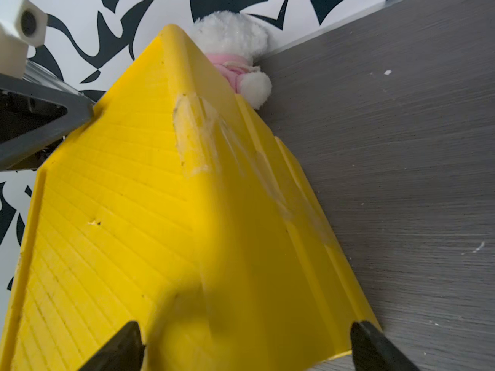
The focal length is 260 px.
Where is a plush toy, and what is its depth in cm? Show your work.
Pixel: (229, 38)
Endpoints: (212, 13), (271, 86)
Apparent size = √((271 - 212)² + (86 - 13)²) = 94 px
True size ≈ 14.3 cm
Depth = focal length × true size / apparent size = 260 × 14.3 / 94 = 39.6 cm
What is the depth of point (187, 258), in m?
0.10
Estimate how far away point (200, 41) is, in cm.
39.9
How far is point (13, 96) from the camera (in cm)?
18.3
